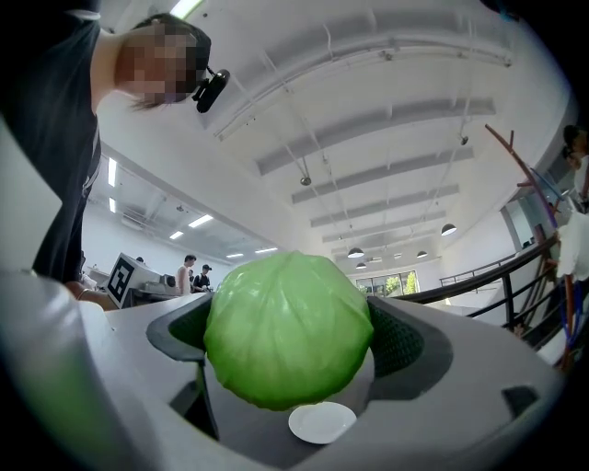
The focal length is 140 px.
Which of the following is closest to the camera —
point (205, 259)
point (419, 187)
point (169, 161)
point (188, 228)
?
point (169, 161)

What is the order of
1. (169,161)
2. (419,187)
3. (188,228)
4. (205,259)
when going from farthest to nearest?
(205,259) > (188,228) > (419,187) > (169,161)

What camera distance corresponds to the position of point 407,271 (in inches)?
211.85

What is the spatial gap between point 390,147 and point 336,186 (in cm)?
160.6

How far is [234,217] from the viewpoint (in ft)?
7.469

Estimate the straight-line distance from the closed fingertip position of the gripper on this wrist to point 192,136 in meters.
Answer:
2.577

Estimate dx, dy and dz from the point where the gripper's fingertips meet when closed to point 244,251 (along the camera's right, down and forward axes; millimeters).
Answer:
(-2431, 985, 6738)

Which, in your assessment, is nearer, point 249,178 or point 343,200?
point 249,178

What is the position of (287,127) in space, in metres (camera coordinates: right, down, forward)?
(-0.080, -1.833, 2.121)

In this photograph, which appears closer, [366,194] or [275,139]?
[275,139]

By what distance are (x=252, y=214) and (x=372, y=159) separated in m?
2.999

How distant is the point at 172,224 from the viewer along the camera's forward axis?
16.709ft

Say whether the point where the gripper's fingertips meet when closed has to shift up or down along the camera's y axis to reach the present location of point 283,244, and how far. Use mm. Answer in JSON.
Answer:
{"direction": "down", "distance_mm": 282}

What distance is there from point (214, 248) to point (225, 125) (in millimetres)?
6464

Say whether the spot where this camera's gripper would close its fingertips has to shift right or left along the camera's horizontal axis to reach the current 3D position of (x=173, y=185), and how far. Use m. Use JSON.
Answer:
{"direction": "left", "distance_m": 1.470}

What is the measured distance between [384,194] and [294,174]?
113.91 inches

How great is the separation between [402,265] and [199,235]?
10.028 metres

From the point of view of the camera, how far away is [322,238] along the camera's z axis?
6.323 meters

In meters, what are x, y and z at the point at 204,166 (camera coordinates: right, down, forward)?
(-1.337, -0.986, 1.818)

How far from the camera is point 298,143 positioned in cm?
246.4

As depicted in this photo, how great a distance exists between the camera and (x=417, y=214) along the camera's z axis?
4.384m

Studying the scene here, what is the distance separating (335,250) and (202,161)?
6.510 metres

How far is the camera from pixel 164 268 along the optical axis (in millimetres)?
4631

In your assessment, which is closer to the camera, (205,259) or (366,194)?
(366,194)

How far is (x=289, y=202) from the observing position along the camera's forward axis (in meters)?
4.167

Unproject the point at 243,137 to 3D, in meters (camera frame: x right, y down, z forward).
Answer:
(-0.893, -1.721, 2.196)

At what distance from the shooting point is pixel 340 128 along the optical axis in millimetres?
2144
